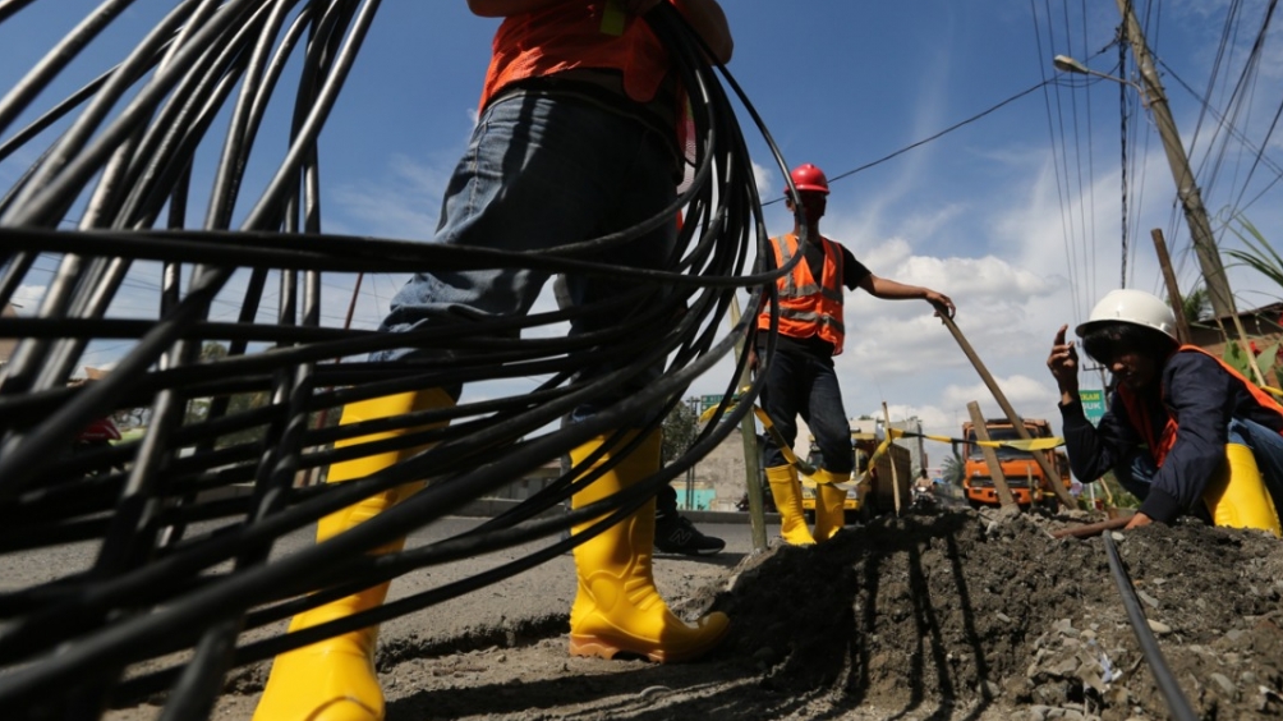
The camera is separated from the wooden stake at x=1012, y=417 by 3.6m.
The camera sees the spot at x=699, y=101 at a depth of 2.0m.
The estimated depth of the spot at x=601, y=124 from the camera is 1.8m.
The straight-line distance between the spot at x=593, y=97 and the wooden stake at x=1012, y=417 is 2.4m.
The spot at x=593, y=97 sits 1.8m from the camera.
